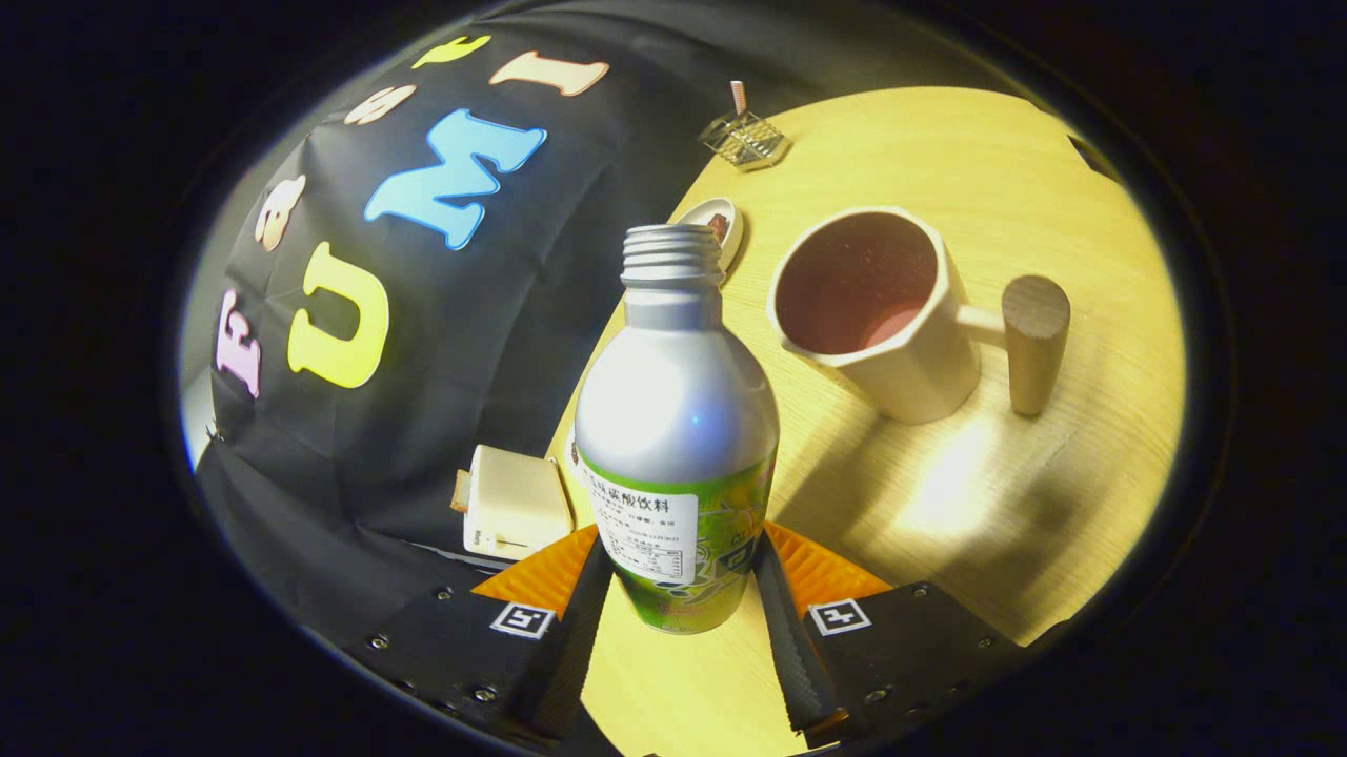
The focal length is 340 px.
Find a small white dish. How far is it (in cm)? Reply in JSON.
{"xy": [718, 206], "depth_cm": 41.3}
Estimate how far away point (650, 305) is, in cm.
8.5
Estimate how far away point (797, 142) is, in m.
0.358
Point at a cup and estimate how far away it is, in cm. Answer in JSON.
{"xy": [871, 313], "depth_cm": 18.1}
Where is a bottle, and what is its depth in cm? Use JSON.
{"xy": [676, 408], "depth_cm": 8.2}
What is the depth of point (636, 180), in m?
0.613
